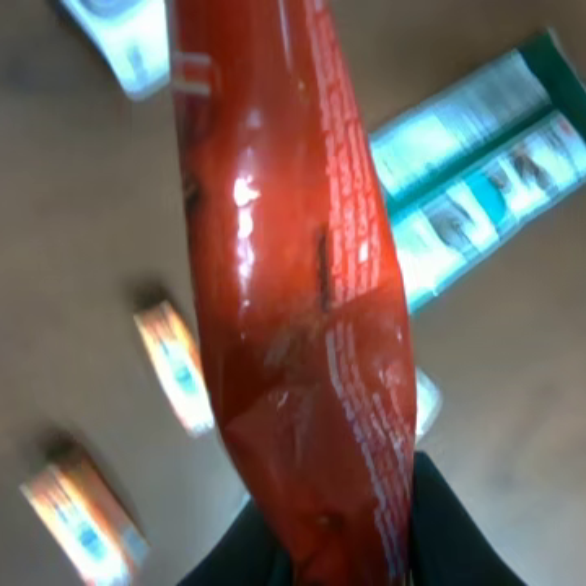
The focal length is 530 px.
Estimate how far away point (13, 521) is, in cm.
36.1
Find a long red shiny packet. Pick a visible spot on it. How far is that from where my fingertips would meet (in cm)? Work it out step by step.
Where the fingertips would meet: at (340, 480), depth: about 9.5 cm
Long red shiny packet: at (306, 360), depth: about 6.3 cm
Forward = object depth - fingertip depth = 6.3 - 9.5 = -3.2 cm
Right of the fingertips: about -0.4 cm
Down from the fingertips: about -2.6 cm
Total distance = sqrt(forward^2 + right^2 + down^2) = sqrt((-3.2)^2 + (-0.4)^2 + (-2.6)^2) = 4.1 cm
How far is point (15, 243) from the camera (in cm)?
38.0
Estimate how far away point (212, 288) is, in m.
0.06
